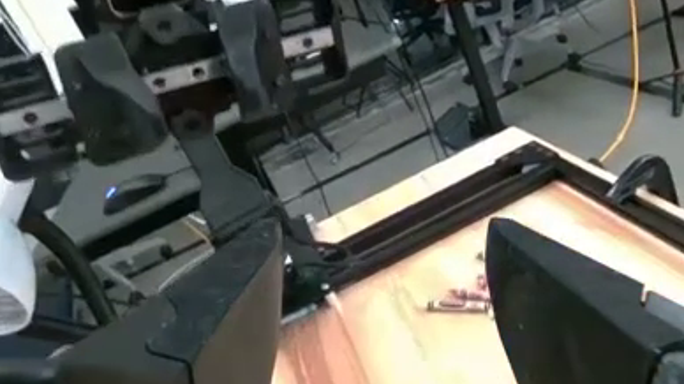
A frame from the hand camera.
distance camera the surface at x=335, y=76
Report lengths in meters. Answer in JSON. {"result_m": 0.329}
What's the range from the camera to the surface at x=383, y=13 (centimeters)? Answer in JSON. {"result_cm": 342.0}
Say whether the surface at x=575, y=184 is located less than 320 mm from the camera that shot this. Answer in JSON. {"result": false}
